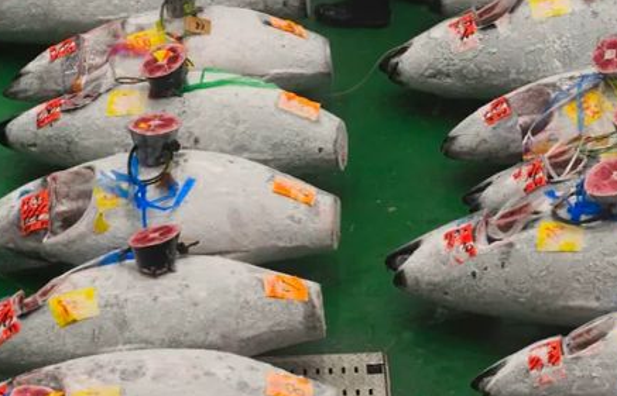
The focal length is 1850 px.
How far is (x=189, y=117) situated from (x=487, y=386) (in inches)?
60.0

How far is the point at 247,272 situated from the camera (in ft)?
19.1

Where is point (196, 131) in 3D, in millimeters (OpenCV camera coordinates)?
(-386, -230, 6418)

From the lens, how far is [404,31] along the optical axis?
762 cm

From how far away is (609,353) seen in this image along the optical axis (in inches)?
213

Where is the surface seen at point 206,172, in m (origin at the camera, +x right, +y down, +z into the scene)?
(-0.33, -0.08, 6.10)

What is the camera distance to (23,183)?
22.6ft

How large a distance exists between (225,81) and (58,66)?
32.1 inches

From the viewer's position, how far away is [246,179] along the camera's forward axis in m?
6.12

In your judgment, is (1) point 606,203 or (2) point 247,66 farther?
(2) point 247,66

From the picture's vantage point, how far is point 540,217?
5.83 meters

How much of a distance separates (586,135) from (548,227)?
58cm

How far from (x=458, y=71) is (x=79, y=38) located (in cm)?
142

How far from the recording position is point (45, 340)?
225 inches

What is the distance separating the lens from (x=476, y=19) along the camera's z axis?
271 inches

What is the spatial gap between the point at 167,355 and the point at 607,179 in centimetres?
145

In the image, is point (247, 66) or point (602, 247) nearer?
point (602, 247)

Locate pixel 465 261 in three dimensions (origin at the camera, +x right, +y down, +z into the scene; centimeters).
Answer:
(50, 20, 590)

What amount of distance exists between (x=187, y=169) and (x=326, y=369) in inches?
31.8

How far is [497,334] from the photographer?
6096mm

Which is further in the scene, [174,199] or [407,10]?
[407,10]
